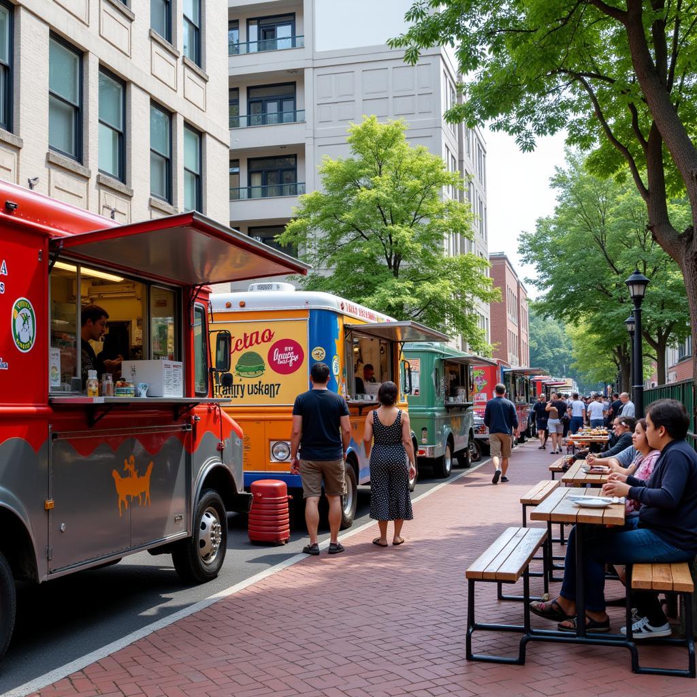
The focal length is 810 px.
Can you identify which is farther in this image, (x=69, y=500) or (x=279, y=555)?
(x=279, y=555)

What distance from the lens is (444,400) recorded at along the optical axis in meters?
17.7

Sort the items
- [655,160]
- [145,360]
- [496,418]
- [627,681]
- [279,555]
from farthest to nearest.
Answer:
1. [496,418]
2. [655,160]
3. [279,555]
4. [145,360]
5. [627,681]

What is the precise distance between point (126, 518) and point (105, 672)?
54.7 inches

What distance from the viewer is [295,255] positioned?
3316cm

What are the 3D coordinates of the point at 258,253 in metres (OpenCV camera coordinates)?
(-0.72, -0.77, 6.54)

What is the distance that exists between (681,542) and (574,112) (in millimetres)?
9045

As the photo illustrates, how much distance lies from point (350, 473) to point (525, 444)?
2185 cm

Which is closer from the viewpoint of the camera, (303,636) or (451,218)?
(303,636)

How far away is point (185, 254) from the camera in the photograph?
6.41 metres

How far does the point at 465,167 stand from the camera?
151 feet

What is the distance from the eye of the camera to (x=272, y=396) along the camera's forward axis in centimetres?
1027

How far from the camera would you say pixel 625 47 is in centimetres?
1122

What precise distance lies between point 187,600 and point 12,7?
1036cm

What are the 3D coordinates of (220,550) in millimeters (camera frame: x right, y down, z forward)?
(-1220, 1919, 7684)

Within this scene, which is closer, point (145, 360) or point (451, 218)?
point (145, 360)

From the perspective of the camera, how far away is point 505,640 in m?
5.52

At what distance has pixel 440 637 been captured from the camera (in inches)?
222

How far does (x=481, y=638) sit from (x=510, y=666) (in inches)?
22.6

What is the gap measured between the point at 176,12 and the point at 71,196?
637 cm

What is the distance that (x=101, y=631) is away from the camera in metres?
5.92

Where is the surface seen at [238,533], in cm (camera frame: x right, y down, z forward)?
(-139, 235, 1022)

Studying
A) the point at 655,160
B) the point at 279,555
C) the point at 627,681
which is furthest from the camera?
the point at 655,160
